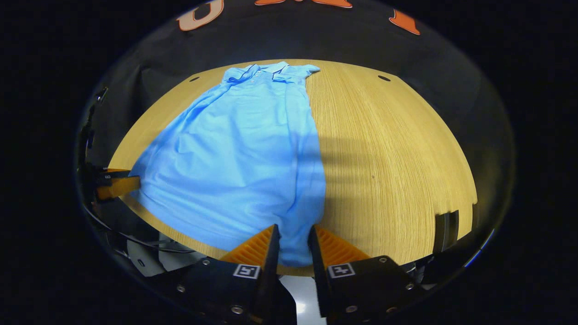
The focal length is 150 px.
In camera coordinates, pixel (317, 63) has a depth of 46.5 centimetres.
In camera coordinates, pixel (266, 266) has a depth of 7.1 centimetres.
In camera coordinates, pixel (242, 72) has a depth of 38.2 centimetres.
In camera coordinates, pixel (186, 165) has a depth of 17.5 centimetres.
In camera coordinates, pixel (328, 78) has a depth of 35.0 centimetres.
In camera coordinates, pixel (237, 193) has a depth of 15.1 centimetres.
